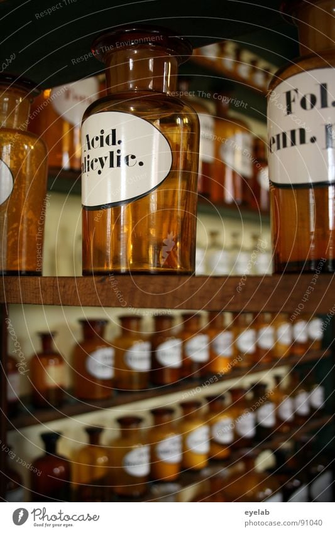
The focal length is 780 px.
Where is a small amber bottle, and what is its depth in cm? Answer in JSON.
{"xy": [139, 158], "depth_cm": 56.9}
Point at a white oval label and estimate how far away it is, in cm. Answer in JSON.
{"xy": [121, 159], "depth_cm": 57.0}
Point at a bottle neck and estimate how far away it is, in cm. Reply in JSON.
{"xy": [141, 71], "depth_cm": 60.1}
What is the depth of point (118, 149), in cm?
57.1
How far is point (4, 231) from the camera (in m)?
0.648
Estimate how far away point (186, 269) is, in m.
0.596
